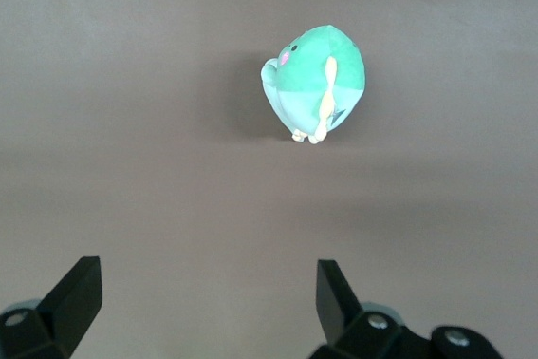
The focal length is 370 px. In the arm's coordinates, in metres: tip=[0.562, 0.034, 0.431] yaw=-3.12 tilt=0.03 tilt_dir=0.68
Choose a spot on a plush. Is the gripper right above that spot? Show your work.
Plush: pixel (313, 83)
Spot straight below the gripper: (233, 135)
Gap right in the picture ≈ 0.093 m
Gap up in the picture ≈ 0.082 m
Picture right, in the arm's axes = (cos(yaw), sin(yaw)) = (cos(-3.12), sin(-3.12)) = (-1.000, -0.022)
Picture up, in the arm's axes = (-sin(yaw), cos(yaw)) = (0.022, -1.000)
Move = gap right · picture right + gap up · picture up = 0.093 · (-1.000, -0.022) + 0.082 · (0.022, -1.000) = (-0.091, -0.084) m
New position = tip + move = (0.562, 0.034) + (-0.091, -0.084) = (0.471, -0.050) m
Distance to move = √((-0.091)² + (-0.084)²) = 0.124 m
Lined up (within 0.02 m)? 0.124 ≥ 0.02, so no
